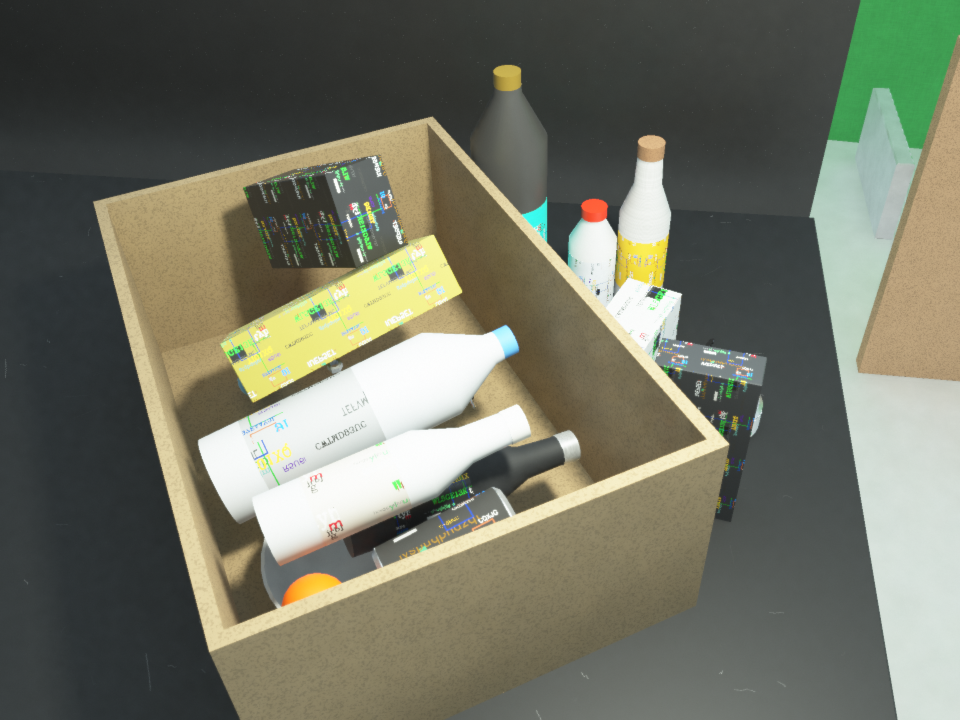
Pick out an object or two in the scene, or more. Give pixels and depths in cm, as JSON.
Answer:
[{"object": "box", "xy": [327, 215], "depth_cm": 88.8}]

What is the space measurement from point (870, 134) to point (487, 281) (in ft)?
7.254

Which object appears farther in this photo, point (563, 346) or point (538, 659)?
point (563, 346)

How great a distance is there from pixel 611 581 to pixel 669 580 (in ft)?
0.233

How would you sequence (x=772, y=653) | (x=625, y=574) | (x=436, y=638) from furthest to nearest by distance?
(x=772, y=653), (x=625, y=574), (x=436, y=638)

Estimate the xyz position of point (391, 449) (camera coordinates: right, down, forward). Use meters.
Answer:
(-0.072, 0.073, 0.745)

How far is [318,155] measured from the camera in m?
1.065

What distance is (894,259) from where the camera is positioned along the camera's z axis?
203.5 centimetres

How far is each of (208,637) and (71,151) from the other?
1.214 meters

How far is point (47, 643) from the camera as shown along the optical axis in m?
0.847

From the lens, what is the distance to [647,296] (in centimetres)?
107.1

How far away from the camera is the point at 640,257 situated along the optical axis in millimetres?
1091

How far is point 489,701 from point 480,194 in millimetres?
522

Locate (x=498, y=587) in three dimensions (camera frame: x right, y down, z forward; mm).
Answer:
(14, 170, 685)

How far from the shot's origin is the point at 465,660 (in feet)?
2.397

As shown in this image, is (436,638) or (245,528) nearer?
(436,638)

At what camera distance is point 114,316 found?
1203mm

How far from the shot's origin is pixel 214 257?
1089 millimetres
